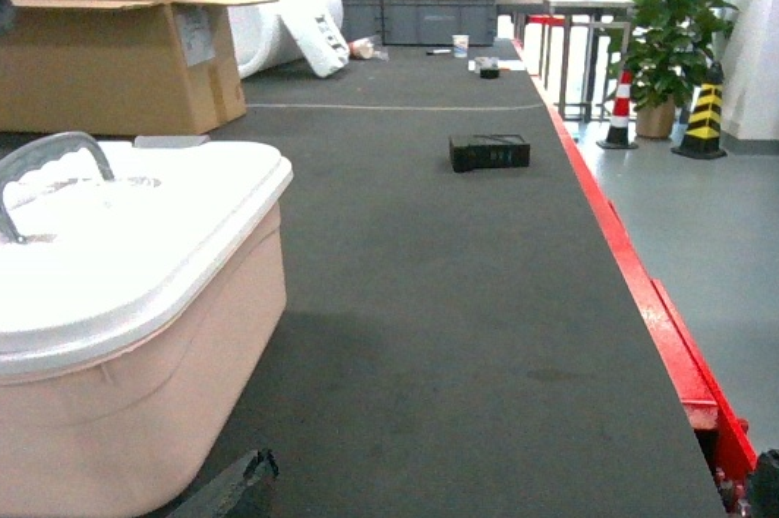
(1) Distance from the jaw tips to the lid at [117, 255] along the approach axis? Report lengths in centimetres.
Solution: Roughly 22.1 centimetres
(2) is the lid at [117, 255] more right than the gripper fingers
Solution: No
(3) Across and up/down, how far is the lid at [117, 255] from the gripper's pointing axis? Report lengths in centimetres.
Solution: Left 19.8 centimetres and down 5.2 centimetres
